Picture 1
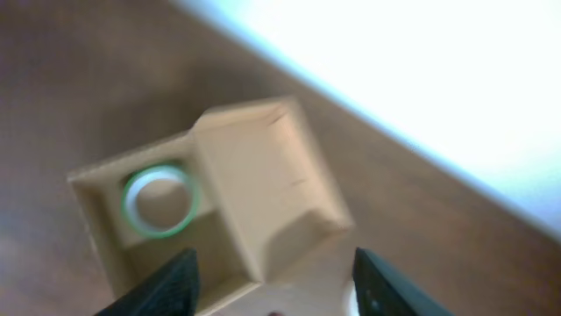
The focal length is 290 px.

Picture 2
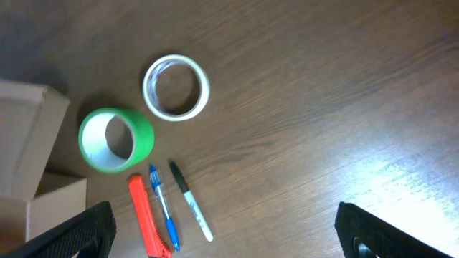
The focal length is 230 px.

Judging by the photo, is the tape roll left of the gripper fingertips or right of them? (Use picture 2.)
left

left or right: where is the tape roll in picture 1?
left

